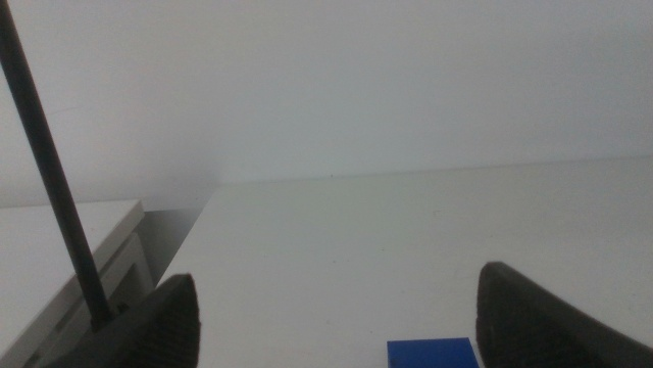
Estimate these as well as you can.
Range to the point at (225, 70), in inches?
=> Its depth is about 23.2 inches.
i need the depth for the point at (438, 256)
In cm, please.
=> I'd say 45.2 centimeters.
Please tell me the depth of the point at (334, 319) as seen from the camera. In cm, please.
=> 38.2 centimeters from the camera.
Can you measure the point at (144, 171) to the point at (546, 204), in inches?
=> Looks like 20.7 inches.
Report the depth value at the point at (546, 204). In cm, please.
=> The point at (546, 204) sits about 52.3 centimeters away.
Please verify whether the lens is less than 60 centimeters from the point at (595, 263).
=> yes
